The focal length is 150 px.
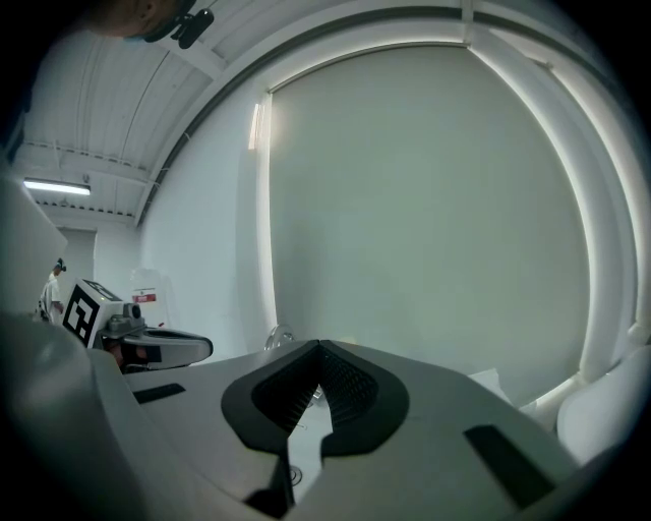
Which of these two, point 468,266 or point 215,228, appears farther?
point 215,228

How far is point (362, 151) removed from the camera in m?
0.488

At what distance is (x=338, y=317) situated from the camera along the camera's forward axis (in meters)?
0.504

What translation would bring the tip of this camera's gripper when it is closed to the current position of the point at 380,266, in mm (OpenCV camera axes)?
(177, -40, 351)

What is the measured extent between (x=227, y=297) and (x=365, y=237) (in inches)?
21.44

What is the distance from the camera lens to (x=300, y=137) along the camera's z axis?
1.961 feet

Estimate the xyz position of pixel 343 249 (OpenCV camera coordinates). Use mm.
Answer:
(58, -40, 505)

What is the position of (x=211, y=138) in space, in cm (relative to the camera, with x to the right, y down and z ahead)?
(-76.1, -81.8, 71.0)

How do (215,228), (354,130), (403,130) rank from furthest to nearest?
(215,228) > (354,130) > (403,130)

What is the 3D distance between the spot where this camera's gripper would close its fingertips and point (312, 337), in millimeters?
488

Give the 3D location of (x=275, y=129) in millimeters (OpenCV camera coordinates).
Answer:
(-280, -732, 671)

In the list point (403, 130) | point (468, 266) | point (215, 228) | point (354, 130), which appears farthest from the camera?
point (215, 228)

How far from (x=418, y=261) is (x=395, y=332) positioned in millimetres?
230

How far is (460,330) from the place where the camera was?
0.353m

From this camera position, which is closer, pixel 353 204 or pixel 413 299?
pixel 413 299

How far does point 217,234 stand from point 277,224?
259mm

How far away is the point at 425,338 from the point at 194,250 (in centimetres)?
104.4

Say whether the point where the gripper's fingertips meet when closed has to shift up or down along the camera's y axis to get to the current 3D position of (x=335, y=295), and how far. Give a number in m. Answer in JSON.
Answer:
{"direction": "down", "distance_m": 0.061}

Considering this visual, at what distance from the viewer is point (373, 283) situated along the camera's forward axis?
465 mm

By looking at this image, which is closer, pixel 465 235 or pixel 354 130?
pixel 465 235

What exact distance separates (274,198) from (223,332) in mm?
609

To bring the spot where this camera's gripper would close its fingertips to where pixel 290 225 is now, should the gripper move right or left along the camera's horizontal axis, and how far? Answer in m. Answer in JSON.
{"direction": "left", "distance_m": 0.133}

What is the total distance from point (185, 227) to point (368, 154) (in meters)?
1.032

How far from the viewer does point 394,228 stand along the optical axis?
0.445 m

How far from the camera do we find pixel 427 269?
40.4cm

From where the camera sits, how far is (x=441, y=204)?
38.9 centimetres

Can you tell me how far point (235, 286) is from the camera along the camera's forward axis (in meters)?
0.496
